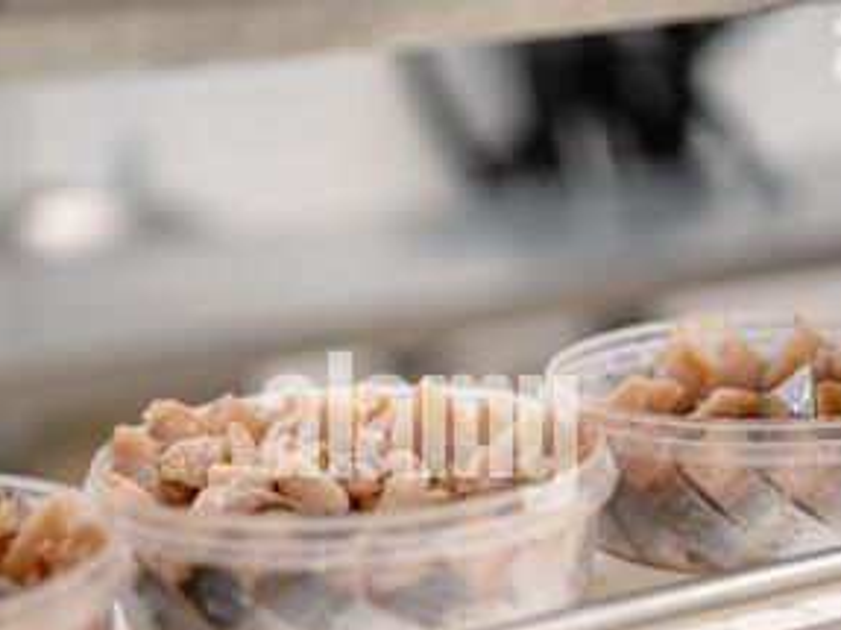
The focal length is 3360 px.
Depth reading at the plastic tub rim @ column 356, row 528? approx. 0.804 m
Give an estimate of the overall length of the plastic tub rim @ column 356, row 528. approx. 0.115 m
